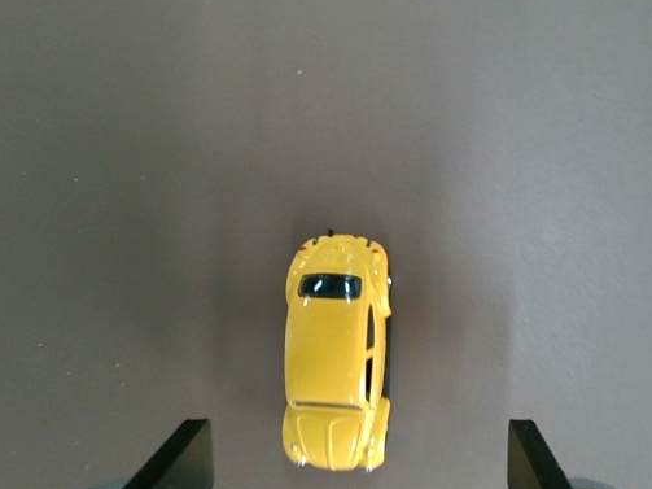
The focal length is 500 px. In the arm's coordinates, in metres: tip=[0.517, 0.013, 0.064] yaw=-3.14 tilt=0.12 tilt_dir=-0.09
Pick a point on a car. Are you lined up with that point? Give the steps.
Car: at (338, 357)
Spot straight below the gripper: (385, 368)
Offset right in the picture ~ -0.016 m
Offset up in the picture ~ 0.012 m
Picture right, in the arm's axes = (cos(yaw), sin(yaw)) = (cos(-3.14), sin(-3.14)) = (-1.000, -0.002)
Picture up, in the arm's axes = (-sin(yaw), cos(yaw)) = (0.002, -1.000)
Move = offset right * picture right + offset up * picture up = -0.016 * (-1.000, -0.002) + 0.012 * (0.002, -1.000) = (0.016, -0.012) m
Goal = tip + move = (0.517, 0.013) + (0.016, -0.012) = (0.533, 0.001) m
Length of the move = sqrt(0.016**2 + (-0.012)**2) = 0.02000 m
Lined up (within 0.02 m)? 0.02000 >= 0.02, so no
